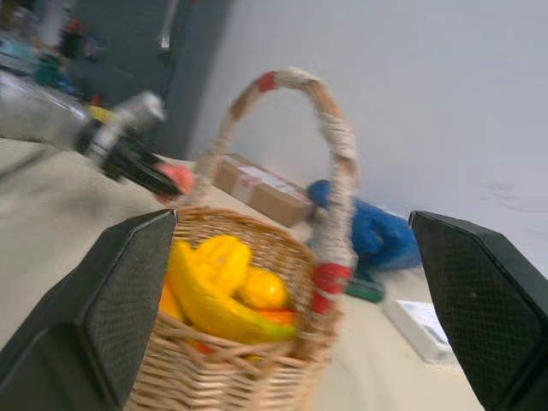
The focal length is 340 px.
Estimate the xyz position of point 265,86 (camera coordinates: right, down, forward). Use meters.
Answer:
(-0.003, -0.093, 0.266)

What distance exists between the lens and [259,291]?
0.33 m

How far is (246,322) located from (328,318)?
0.264 feet

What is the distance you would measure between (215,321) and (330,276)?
11.6 cm

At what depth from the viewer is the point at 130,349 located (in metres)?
0.07

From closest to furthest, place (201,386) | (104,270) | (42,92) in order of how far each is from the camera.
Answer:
(104,270) < (201,386) < (42,92)

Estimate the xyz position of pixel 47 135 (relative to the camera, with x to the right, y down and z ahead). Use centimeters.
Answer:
(-22.5, -6.9, 33.8)

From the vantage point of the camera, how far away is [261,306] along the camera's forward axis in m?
0.33

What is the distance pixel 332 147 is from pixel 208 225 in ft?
0.62

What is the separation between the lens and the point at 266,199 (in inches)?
28.92

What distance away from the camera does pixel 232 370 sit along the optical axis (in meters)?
0.19

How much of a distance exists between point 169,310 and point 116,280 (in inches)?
9.14

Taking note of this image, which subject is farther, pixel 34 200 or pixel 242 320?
pixel 34 200

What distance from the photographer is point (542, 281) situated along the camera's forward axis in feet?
0.20

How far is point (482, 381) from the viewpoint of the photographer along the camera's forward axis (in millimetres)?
67

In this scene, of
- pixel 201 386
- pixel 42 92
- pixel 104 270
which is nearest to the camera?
pixel 104 270

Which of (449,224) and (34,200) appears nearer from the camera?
(449,224)

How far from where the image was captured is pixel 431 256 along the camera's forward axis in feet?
0.29

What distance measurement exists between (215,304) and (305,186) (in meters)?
0.65

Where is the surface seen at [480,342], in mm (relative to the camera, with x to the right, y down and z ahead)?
(43, 28, 68)

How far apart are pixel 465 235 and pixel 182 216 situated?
288mm

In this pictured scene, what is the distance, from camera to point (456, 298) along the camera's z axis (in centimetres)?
7.6

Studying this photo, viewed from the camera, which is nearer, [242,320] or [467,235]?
[467,235]
